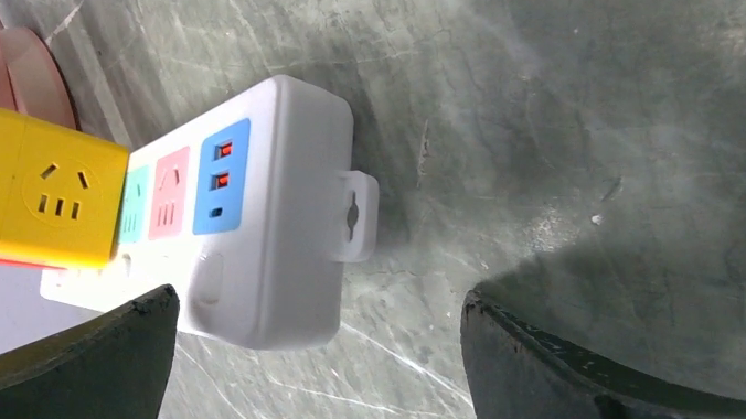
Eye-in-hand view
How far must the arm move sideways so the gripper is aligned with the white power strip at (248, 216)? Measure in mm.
20 mm left.
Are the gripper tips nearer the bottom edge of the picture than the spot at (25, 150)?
Yes.
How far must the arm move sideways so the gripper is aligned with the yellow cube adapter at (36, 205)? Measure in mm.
122 mm left.
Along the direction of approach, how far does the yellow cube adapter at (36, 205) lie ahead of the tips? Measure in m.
0.056 m.
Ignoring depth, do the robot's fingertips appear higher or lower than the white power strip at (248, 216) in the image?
Lower.
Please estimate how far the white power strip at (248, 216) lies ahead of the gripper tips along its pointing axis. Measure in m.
0.010 m.
